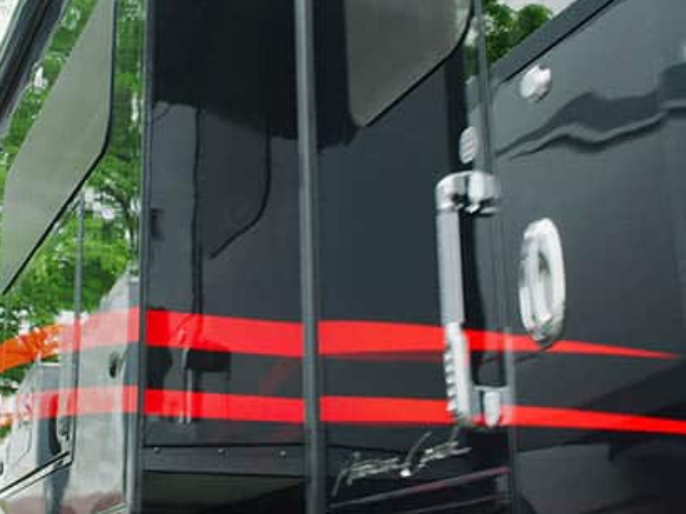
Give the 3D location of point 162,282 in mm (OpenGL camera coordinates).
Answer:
(-422, -61, -3401)

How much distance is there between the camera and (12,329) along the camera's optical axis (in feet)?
17.5

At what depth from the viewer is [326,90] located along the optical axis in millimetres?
3131

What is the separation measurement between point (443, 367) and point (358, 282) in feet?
1.41

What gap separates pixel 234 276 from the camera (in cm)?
325

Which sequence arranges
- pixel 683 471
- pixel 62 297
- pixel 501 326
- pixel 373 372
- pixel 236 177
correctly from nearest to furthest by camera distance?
pixel 683 471, pixel 501 326, pixel 373 372, pixel 236 177, pixel 62 297

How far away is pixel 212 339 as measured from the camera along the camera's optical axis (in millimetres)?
3282

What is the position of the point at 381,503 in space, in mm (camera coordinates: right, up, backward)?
(74, -468, -2705)

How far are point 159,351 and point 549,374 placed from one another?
1.36m

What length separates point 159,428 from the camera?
3.26 metres

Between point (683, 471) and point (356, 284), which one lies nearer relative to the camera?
point (683, 471)

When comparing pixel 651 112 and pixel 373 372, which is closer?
pixel 651 112

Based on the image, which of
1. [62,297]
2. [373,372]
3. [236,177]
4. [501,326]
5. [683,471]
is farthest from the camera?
[62,297]

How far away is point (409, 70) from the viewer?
2767 mm

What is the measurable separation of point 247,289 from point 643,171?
1373 mm

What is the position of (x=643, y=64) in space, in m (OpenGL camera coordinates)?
(0.44, 0.28, -2.05)

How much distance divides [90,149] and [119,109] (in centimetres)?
41

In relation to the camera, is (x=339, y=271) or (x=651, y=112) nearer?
(x=651, y=112)

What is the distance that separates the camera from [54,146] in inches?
186

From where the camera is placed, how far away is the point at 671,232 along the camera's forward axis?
1947 mm

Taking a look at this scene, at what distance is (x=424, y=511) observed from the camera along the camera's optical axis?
256 centimetres

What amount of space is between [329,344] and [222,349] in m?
0.36

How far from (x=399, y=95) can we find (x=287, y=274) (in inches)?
21.5
